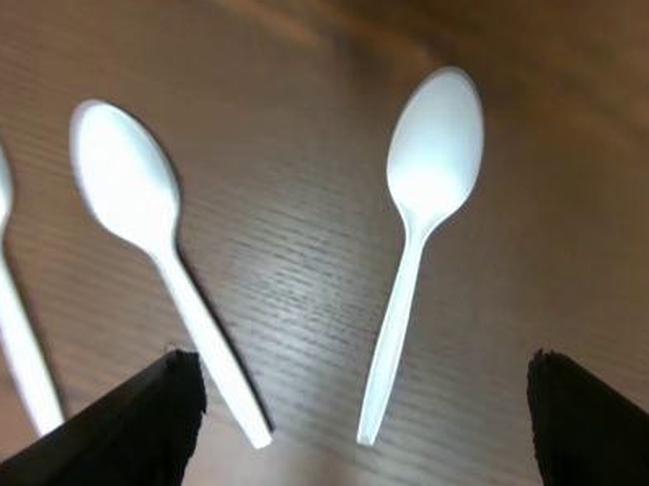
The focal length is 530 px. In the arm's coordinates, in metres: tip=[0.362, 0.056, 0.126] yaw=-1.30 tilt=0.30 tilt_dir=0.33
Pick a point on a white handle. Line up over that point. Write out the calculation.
White handle: pixel (209, 338)
Where the gripper would land: (362, 224)
Gap right in the picture ≈ -0.068 m
Gap up in the picture ≈ -0.054 m
Picture right, in the arm's axes = (cos(yaw), sin(yaw)) = (cos(-1.30), sin(-1.30)) = (0.267, -0.964)
Picture up, in the arm's axes = (-sin(yaw), cos(yaw)) = (0.964, 0.267)
Move = gap right × picture right + gap up × picture up = -0.068 × (0.267, -0.964) + (-0.054) × (0.964, 0.267) = (-0.070, 0.051) m
Goal = tip + move = (0.362, 0.056) + (-0.070, 0.051) = (0.292, 0.107) m
Distance to move = √((-0.070)² + 0.051²) = 0.087 m
Lined up before moving (within 0.02 m)? 0.087 ≥ 0.02, so no
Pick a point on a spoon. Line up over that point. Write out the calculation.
Spoon: pixel (437, 141)
Where the gripper would land: (362, 224)
Gap right in the picture ≈ 0.030 m
Gap up in the picture ≈ 0.036 m
Picture right, in the arm's axes = (cos(yaw), sin(yaw)) = (cos(-1.30), sin(-1.30)) = (0.267, -0.964)
Picture up, in the arm's axes = (-sin(yaw), cos(yaw)) = (0.964, 0.267)
Move = gap right × picture right + gap up × picture up = 0.030 × (0.267, -0.964) + 0.036 × (0.964, 0.267) = (0.043, -0.019) m
Goal = tip + move = (0.362, 0.056) + (0.043, -0.019) = (0.405, 0.037) m
Distance to move = √(0.043² + (-0.019)²) = 0.047 m
Lined up before moving (within 0.02 m)? 0.047 ≥ 0.02, so no
